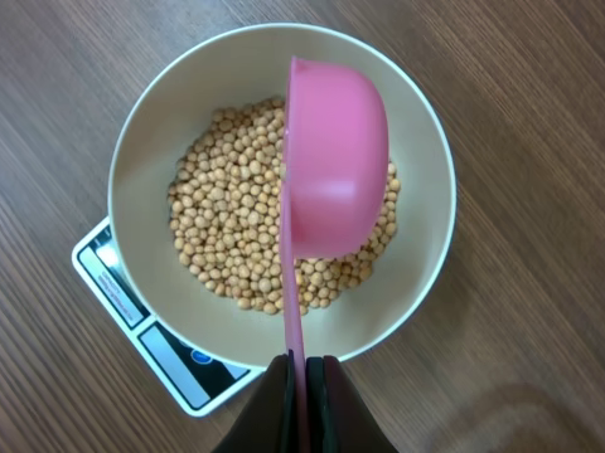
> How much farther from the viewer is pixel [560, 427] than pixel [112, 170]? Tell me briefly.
The range offset of pixel [560, 427] beyond pixel [112, 170] is 8.5 cm.
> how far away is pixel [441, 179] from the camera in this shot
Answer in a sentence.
The estimated depth of pixel [441, 179] from the camera is 19.5 cm.
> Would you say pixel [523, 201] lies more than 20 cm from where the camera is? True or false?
True
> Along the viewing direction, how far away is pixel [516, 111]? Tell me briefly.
The range from the camera to pixel [516, 111] is 29.0 cm.
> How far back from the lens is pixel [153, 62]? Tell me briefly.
Pixel [153, 62] sits 30.6 cm from the camera.
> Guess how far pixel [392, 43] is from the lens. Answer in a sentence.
From the look of it, pixel [392, 43] is 29.6 cm from the camera.
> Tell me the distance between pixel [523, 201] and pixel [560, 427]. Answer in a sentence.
A string stretched from pixel [523, 201] to pixel [560, 427] would measure 16.1 cm.
